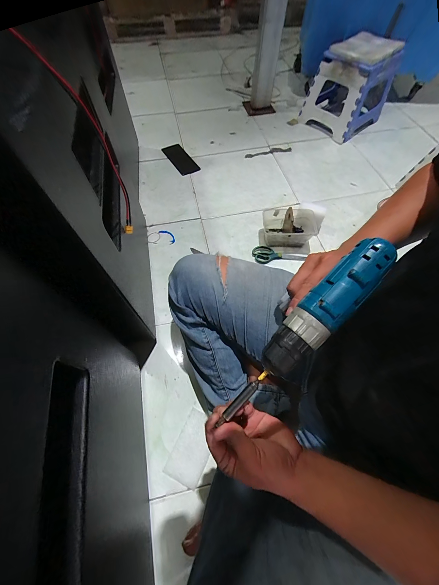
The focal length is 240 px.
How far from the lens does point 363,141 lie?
120.7 centimetres

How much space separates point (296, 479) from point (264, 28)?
161.4cm

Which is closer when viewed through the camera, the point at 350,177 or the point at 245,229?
the point at 245,229

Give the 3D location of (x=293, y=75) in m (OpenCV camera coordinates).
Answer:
(0.506, -1.480, 1.606)

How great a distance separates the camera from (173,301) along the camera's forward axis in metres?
0.540

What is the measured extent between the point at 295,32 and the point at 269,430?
2.654 m

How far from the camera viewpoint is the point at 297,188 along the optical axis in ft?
3.355

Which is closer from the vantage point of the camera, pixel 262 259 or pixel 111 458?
pixel 111 458

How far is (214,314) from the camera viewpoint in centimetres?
50.0

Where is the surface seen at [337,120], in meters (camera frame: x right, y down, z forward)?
(0.576, -0.841, 1.151)

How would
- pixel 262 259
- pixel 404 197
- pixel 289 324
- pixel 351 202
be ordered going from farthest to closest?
pixel 351 202
pixel 262 259
pixel 404 197
pixel 289 324

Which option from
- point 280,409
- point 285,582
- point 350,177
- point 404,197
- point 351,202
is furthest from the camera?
point 350,177

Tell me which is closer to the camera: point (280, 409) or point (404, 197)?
point (404, 197)

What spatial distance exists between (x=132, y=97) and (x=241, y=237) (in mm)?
1317

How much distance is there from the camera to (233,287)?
49.2 cm

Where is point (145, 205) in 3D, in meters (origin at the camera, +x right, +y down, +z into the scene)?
(-0.304, -0.357, 0.969)

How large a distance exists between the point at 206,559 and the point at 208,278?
1.470 ft

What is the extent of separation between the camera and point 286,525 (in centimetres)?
33.1

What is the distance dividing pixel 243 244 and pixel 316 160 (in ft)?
2.168

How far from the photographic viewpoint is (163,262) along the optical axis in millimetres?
847

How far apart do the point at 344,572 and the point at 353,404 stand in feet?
0.650

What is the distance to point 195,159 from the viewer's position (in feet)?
3.741

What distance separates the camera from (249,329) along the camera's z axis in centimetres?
48.0
